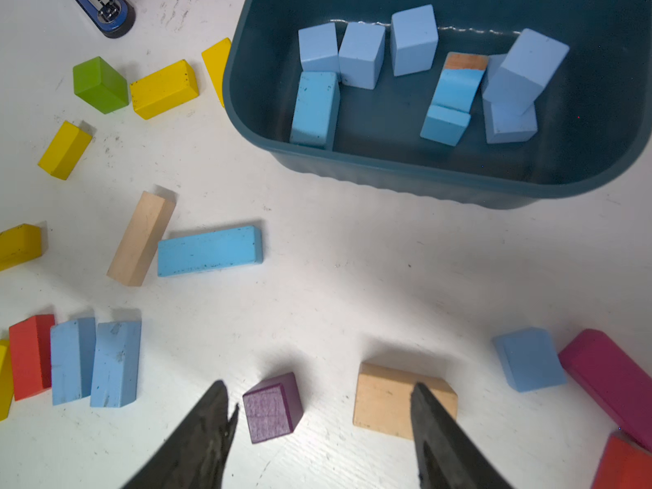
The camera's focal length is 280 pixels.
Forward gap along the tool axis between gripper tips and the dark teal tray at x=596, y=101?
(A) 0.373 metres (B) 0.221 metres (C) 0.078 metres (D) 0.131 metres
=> (D) 0.131 metres
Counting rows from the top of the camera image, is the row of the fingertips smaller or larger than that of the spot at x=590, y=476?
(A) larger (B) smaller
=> (B) smaller
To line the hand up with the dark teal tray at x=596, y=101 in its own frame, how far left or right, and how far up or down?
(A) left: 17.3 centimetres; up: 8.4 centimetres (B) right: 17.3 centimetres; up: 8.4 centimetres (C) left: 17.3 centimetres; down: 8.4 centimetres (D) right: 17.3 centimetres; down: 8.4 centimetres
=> (B) right: 17.3 centimetres; up: 8.4 centimetres
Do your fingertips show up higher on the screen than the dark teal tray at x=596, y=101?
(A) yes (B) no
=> (B) no
